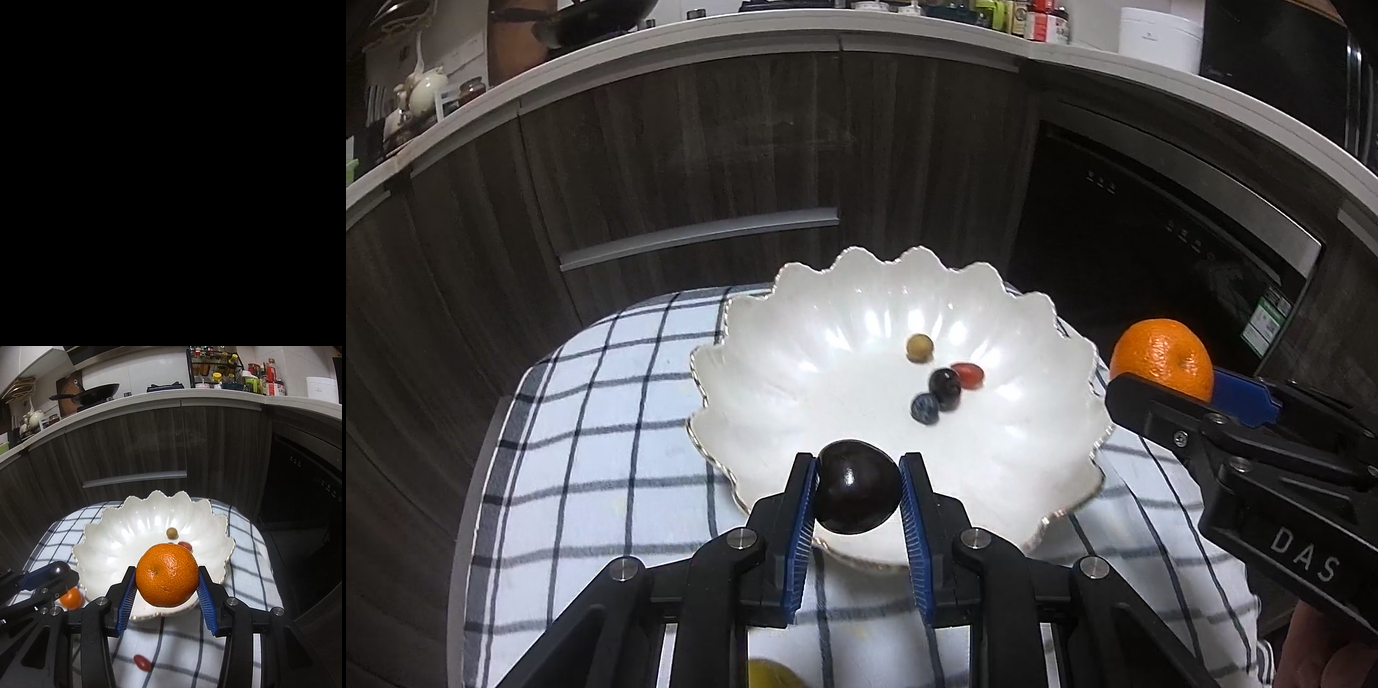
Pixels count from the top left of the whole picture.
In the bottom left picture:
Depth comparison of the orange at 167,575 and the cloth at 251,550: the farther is the cloth.
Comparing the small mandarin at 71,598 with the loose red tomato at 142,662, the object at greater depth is the small mandarin.
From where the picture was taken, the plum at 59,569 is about 14.2 cm away.
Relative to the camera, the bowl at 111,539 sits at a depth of 34.4 cm.
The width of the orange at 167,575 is 4.2 cm.
